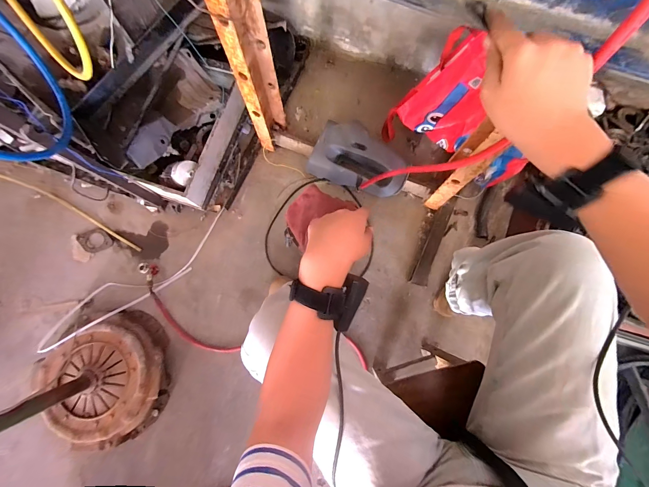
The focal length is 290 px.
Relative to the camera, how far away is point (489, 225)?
2.917 feet

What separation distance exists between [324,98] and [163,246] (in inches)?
28.64

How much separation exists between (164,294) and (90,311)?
232 millimetres

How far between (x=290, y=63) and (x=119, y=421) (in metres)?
1.208

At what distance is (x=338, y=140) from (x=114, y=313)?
828 mm

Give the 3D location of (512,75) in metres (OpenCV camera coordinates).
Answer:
(0.169, -0.151, 0.260)

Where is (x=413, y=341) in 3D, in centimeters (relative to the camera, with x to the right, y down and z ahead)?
(25.8, 28.4, 83.7)

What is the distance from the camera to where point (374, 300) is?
860 mm

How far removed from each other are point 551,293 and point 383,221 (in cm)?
53.8

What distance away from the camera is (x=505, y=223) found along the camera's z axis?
0.885m

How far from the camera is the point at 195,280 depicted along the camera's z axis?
0.889 metres

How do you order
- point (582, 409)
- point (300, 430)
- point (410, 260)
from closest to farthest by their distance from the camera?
point (300, 430)
point (582, 409)
point (410, 260)

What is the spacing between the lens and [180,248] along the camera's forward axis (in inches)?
36.46

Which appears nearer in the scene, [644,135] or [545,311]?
[545,311]

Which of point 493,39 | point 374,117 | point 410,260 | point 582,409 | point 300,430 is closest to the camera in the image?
point 493,39

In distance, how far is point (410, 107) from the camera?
0.795 m

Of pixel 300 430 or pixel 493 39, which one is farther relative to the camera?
pixel 300 430

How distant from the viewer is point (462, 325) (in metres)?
0.821

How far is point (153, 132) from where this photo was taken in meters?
0.737

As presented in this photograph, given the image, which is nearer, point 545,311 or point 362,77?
point 545,311

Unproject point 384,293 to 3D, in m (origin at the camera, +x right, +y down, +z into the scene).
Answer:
(0.179, 0.150, 0.862)

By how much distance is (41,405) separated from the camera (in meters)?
0.634

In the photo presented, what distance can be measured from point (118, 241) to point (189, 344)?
1.363 feet
